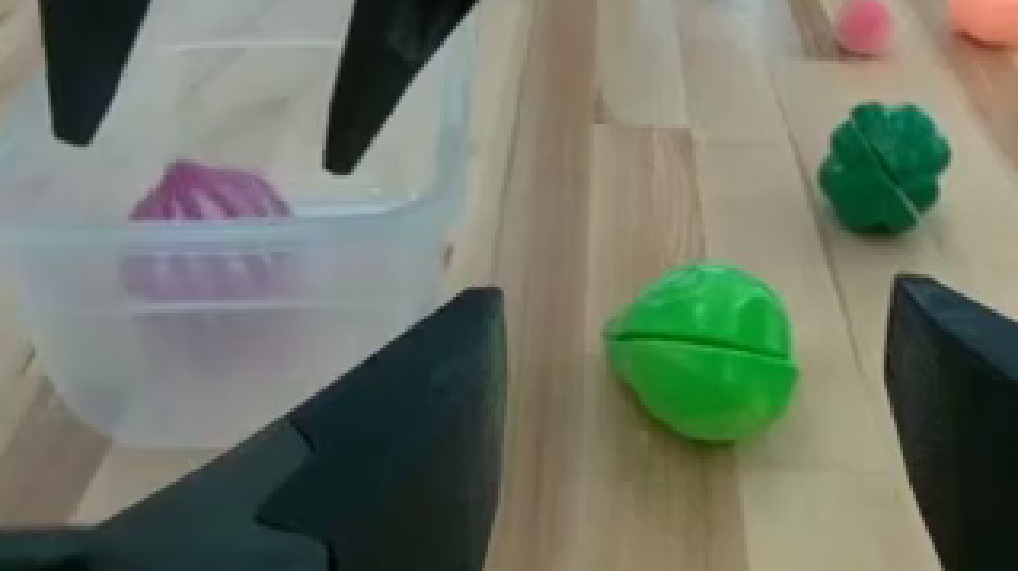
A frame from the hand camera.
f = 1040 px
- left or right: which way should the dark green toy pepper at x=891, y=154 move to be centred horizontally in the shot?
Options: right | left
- left
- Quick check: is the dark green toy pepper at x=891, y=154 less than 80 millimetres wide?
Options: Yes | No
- Yes
